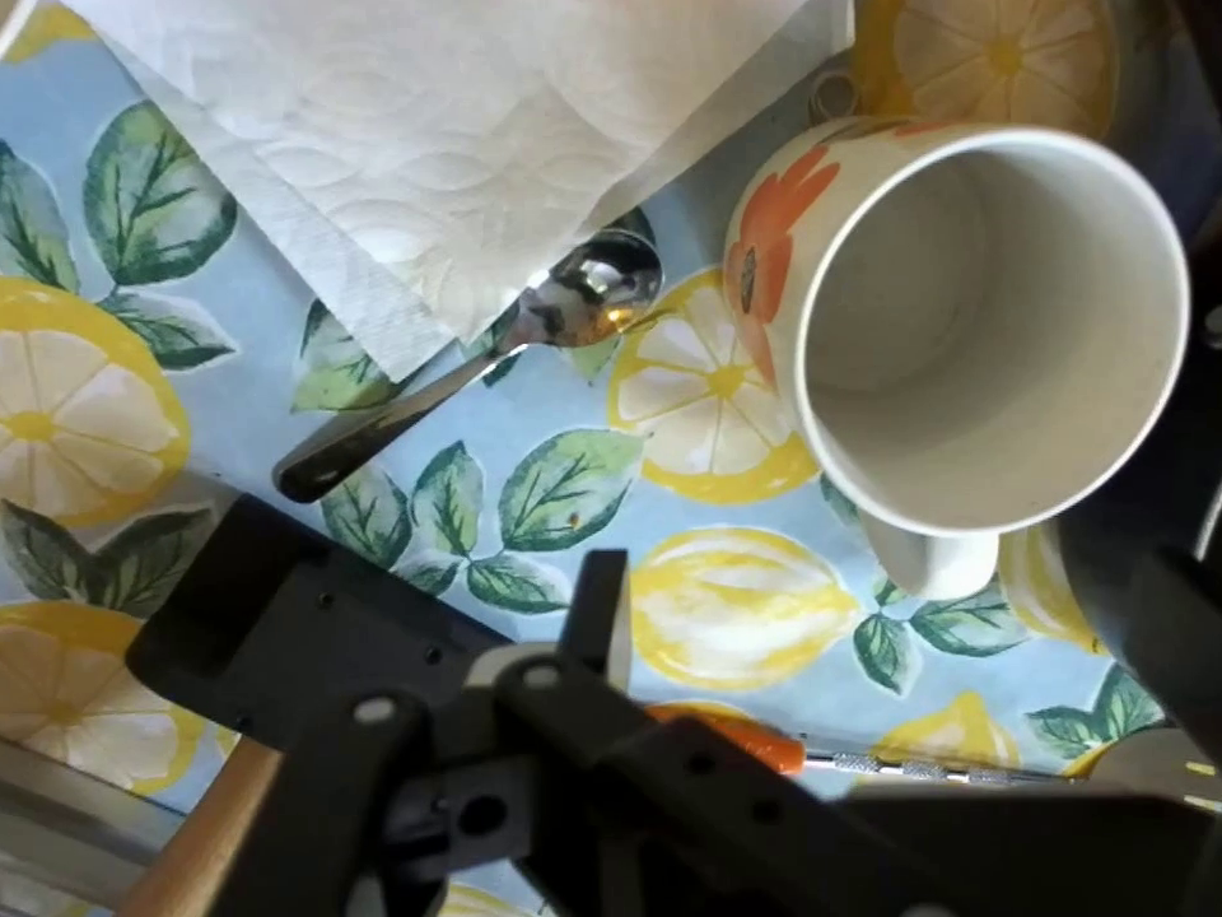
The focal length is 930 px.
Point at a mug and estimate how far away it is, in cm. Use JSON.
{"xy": [984, 344], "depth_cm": 25.7}
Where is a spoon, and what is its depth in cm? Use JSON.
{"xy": [591, 294], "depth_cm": 24.5}
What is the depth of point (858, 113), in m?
0.256
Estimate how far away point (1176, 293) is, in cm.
18.5
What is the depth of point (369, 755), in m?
0.098
